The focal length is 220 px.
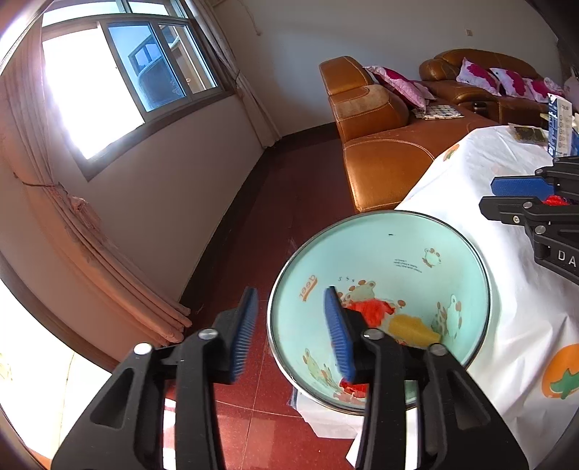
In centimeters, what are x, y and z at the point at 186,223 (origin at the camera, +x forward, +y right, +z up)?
(120.3, -60.4, 8.0)

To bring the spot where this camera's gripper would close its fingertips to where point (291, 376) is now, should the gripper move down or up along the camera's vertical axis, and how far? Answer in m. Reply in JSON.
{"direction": "down", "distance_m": 0.076}

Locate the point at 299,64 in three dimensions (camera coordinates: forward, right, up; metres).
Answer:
(1.920, 0.109, 1.918)

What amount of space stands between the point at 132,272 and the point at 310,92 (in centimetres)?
243.8

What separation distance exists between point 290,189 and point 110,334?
5.157ft

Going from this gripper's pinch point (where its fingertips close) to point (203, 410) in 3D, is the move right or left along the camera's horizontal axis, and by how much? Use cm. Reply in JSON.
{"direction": "left", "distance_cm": 2.3}

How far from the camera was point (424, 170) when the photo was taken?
699 mm

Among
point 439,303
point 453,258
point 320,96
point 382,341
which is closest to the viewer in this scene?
point 382,341

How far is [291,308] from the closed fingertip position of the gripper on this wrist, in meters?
0.120

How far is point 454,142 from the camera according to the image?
2.304 ft

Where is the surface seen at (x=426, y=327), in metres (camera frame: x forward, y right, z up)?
(0.268, 0.203, -0.134)

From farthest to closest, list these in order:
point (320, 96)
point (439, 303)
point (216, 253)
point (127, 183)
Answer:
point (320, 96), point (216, 253), point (127, 183), point (439, 303)

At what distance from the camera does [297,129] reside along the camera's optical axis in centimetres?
246.0

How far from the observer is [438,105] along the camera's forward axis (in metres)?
1.125

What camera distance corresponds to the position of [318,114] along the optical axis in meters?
2.310

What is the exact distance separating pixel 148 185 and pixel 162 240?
30.1cm

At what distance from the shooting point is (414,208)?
1.237ft

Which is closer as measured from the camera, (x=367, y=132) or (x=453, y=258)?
(x=453, y=258)

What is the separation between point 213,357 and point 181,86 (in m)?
1.908

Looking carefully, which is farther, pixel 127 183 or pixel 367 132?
pixel 367 132

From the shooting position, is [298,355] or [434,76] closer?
[298,355]

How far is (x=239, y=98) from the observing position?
199.1 cm

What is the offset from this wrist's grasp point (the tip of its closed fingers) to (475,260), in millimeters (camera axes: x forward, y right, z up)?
(26, 176, 13)

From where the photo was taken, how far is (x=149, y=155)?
97.7cm

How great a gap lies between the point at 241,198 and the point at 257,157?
0.680m

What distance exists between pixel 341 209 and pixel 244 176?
0.999 meters

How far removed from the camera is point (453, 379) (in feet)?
0.157
